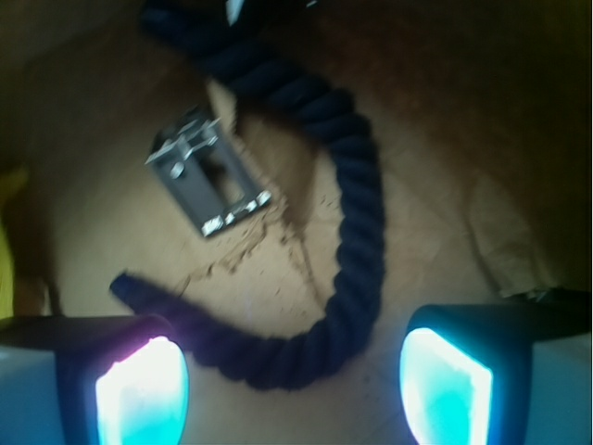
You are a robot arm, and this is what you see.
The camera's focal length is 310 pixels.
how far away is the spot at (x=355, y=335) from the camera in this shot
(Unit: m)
0.112 meters
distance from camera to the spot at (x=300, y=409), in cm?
11.8 centimeters
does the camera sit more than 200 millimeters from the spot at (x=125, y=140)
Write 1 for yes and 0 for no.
0
